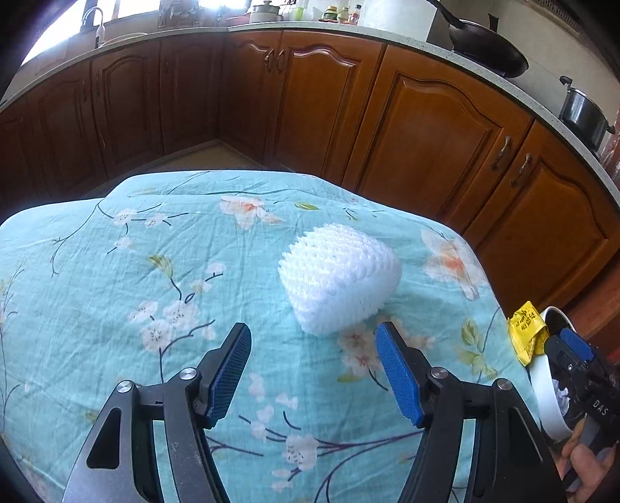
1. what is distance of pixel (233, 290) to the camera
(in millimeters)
Pixel (233, 290) sits about 186 mm away.
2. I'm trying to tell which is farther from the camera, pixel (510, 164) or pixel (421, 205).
Pixel (421, 205), I'd say.
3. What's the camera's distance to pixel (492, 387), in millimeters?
Somewhere near 62 mm.
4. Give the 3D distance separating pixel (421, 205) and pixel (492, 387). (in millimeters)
Straight line: 744 mm.
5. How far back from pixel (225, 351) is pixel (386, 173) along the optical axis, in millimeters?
by 648 mm
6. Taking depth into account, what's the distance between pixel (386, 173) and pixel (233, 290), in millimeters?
Close to 705 mm.
